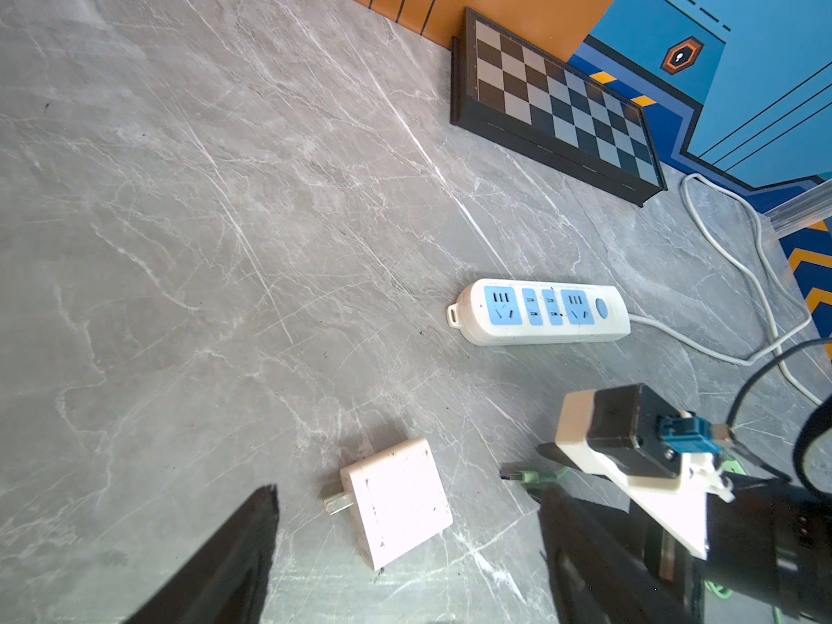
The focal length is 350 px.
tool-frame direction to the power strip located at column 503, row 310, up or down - down
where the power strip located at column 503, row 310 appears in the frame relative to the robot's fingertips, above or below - above
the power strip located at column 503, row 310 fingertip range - 226 mm
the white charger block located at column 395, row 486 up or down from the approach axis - down
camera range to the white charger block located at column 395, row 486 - 217 mm
